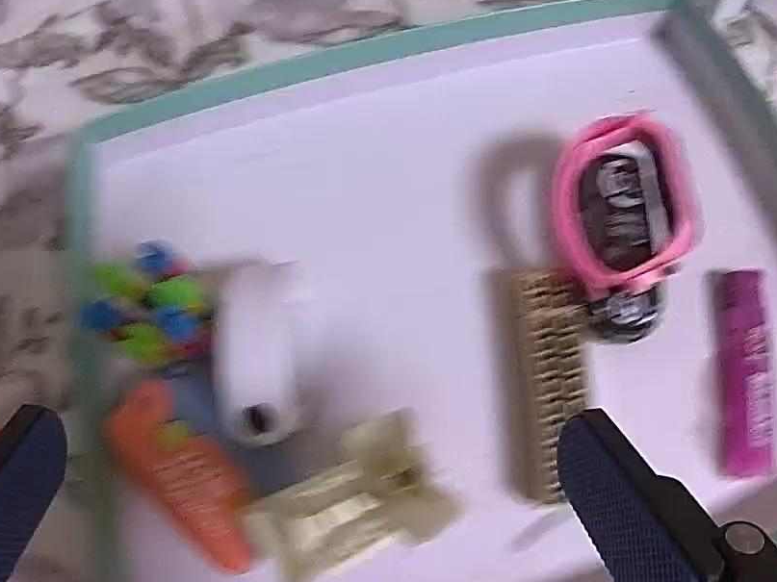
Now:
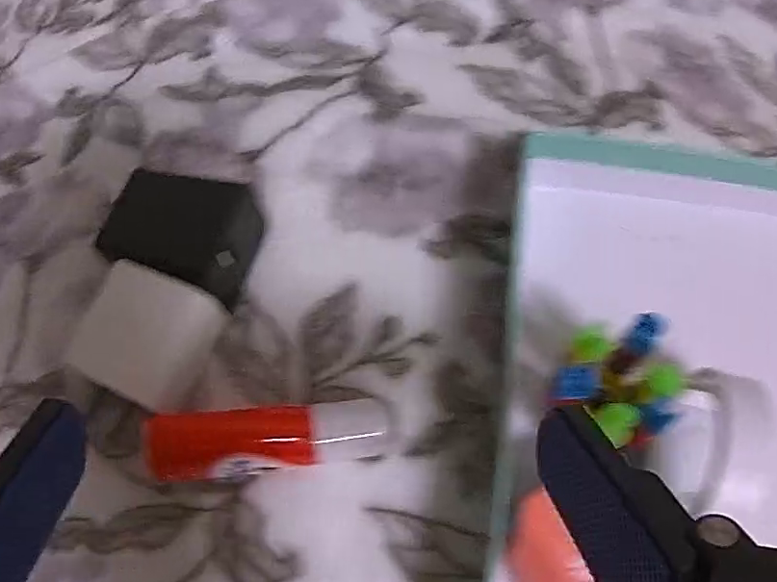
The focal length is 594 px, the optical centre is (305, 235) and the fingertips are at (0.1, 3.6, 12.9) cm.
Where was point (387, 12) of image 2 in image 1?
[13, 63]
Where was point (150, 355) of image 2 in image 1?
out of view
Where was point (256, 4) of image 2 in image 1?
out of view
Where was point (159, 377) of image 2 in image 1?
out of view
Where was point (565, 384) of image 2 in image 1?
[91, 326]
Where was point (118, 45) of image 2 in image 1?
out of view
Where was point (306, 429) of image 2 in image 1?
out of view
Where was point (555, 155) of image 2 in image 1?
[111, 135]
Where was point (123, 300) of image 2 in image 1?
out of view
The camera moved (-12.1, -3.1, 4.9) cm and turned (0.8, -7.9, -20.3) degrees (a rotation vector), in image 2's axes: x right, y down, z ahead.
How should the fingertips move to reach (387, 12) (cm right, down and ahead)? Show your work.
In image 1: (13, 63)
Lens distortion: too large to triangulate
Depth ≈ 27.0 cm
Right of the camera ≈ 3.9 cm
Down from the camera ≈ -10.8 cm
From the fingertips = (right, down, depth) - fingertips = (3.9, -10.8, 27.0) - (0.1, 3.6, 12.9) = (3.8, -14.4, 14.1) cm
Between the fingers? no
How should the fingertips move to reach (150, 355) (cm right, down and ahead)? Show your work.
In image 1: out of view, so can't triangulate
Depth ≈ 18.0 cm
Right of the camera ≈ -4.9 cm
Down from the camera ≈ 3.8 cm
From the fingertips = (right, down, depth) - fingertips = (-4.9, 3.8, 18.0) - (0.1, 3.6, 12.9) = (-5.0, 0.2, 5.1) cm
Between the fingers? no
